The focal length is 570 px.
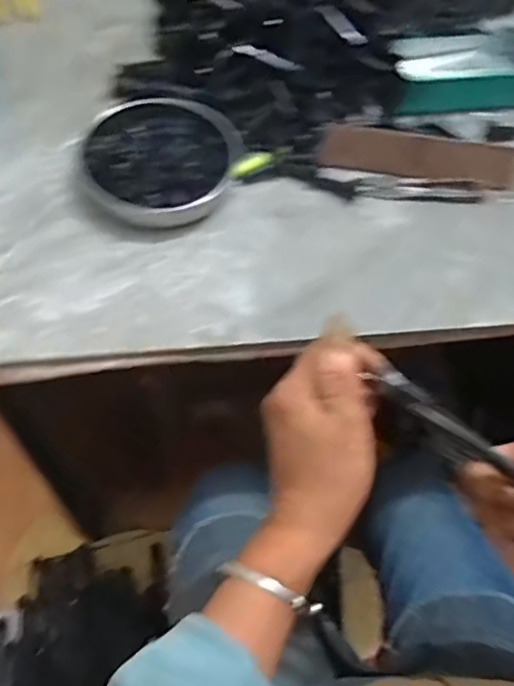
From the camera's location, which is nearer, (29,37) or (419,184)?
(419,184)

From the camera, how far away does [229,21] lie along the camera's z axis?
2.118ft

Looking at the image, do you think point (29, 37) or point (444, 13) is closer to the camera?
point (29, 37)

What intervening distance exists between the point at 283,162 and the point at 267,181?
28 millimetres

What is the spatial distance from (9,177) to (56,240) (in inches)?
3.96

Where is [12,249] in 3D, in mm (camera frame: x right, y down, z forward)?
(-211, -79, 496)

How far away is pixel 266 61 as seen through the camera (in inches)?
23.96

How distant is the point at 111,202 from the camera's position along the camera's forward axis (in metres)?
0.506

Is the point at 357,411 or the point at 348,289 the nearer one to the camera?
the point at 357,411

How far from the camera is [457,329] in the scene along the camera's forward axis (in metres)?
0.491

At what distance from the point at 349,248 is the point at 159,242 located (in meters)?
0.167

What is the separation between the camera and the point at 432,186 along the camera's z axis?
0.573 meters

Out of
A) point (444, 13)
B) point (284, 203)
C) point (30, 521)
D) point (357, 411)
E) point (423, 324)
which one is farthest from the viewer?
point (30, 521)

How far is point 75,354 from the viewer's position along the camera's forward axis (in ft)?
1.444

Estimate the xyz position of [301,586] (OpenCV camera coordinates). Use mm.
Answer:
(24, 130, 294)

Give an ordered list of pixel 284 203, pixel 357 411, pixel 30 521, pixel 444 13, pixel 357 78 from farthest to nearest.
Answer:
1. pixel 30 521
2. pixel 444 13
3. pixel 357 78
4. pixel 284 203
5. pixel 357 411

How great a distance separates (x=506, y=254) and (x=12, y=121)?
0.491m

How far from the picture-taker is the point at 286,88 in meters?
0.600

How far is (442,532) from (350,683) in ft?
0.691

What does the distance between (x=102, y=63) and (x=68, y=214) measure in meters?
0.253

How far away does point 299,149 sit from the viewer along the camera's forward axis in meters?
0.581

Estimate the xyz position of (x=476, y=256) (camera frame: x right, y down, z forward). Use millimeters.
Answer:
(192, -73, 530)

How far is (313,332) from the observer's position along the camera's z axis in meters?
0.472
